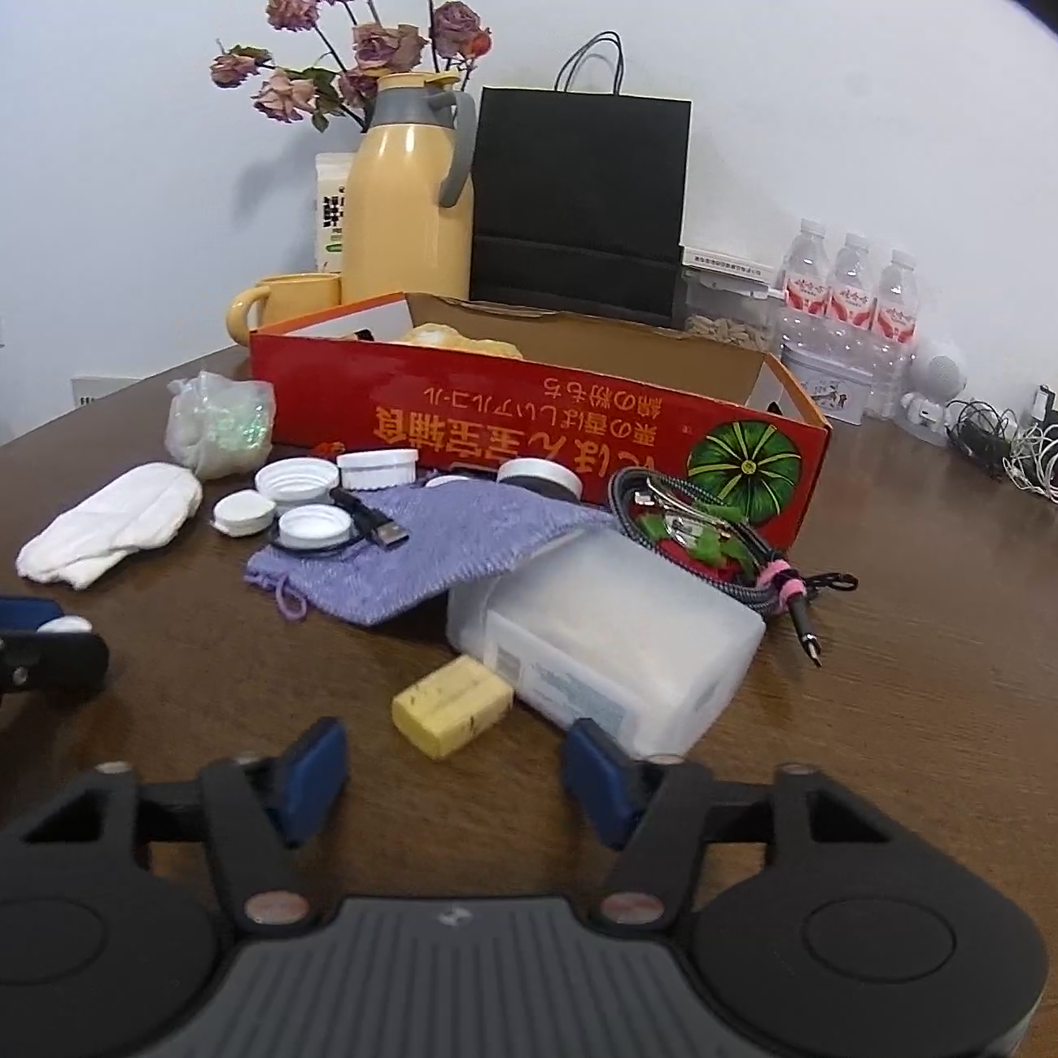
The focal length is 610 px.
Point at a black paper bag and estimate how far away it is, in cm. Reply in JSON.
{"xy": [579, 204], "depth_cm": 57.7}
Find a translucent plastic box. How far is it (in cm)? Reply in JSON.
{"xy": [607, 644], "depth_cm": 15.8}
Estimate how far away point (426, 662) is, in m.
0.205
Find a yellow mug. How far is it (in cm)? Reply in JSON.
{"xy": [286, 302], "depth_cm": 57.3}
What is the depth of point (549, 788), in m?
0.164
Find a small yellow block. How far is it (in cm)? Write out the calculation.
Pixel: (454, 705)
Opposite edges: (405, 738), (496, 674)
Size in pixels = sqrt((496 - 405)^2 + (738 - 674)^2) = 111 px
Actual size: about 3.4 cm
Depth = focal length * actual size / size in pixels = 610 * 3.4 / 111 = 18.7 cm
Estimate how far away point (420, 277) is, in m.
0.553
